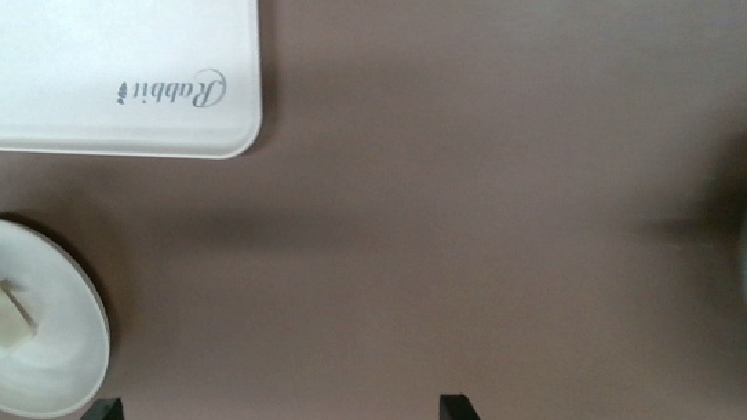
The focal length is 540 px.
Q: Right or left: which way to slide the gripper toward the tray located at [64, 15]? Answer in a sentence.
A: Compared with the jaws, the tray located at [64, 15] is off to the left.
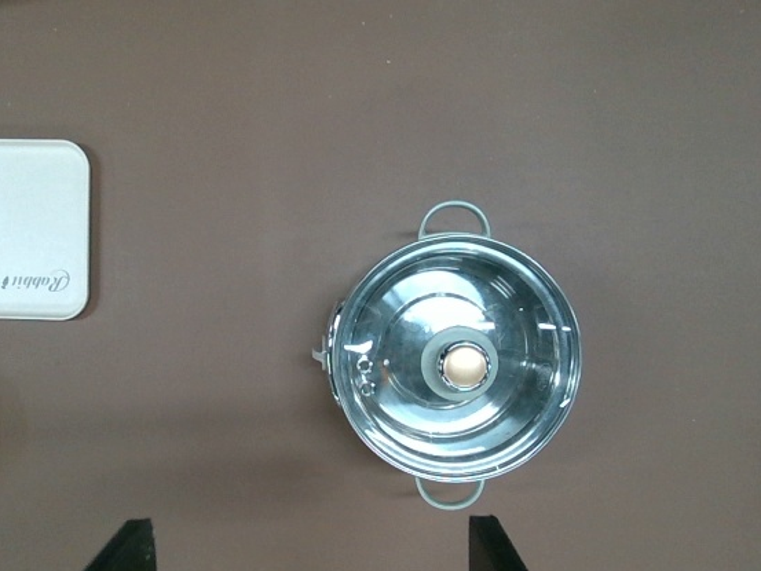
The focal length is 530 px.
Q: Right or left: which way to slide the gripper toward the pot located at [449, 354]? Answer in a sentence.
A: Compared with the jaws, the pot located at [449, 354] is off to the right.
